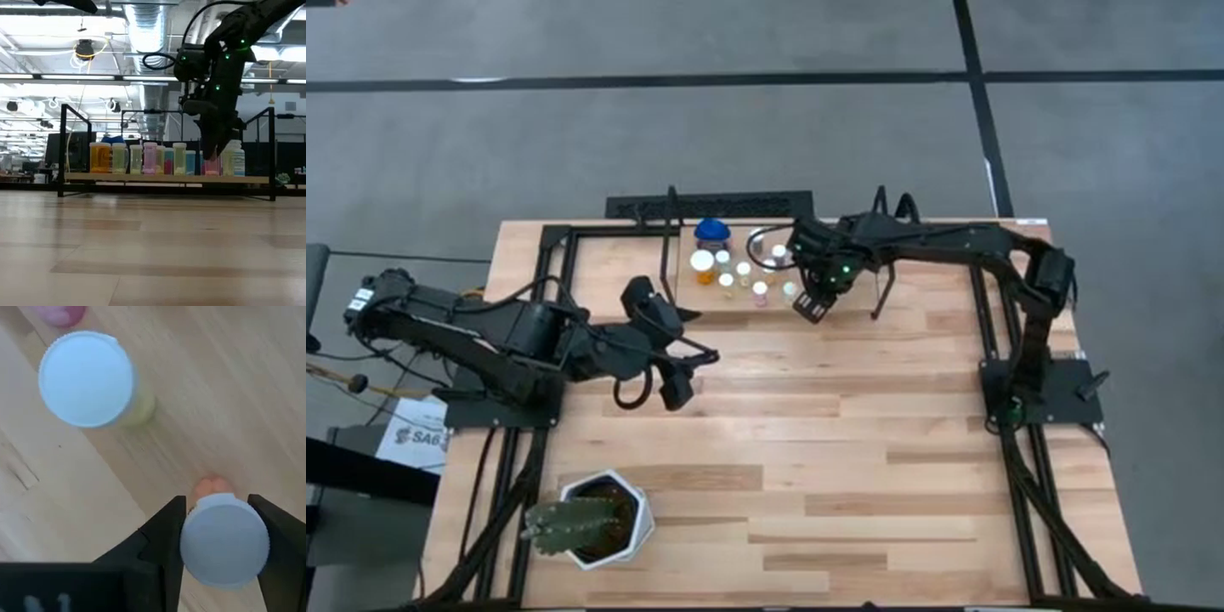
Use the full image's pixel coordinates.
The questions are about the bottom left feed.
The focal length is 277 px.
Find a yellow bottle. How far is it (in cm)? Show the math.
Position in the image: (88, 378)
Endpoints: (61, 337), (113, 423)
Size in the image = √((113 − 61)² + (423 − 337)²) = 100 px
Actual size ≈ 2.8 cm
Depth = focal length × actual size / size in the image = 277 × 2.8 / 100 = 7.8 cm
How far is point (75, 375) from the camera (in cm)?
7.6
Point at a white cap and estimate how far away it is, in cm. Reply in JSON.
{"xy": [225, 539], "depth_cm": 8.0}
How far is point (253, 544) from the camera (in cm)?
8.1
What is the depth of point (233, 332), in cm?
13.4
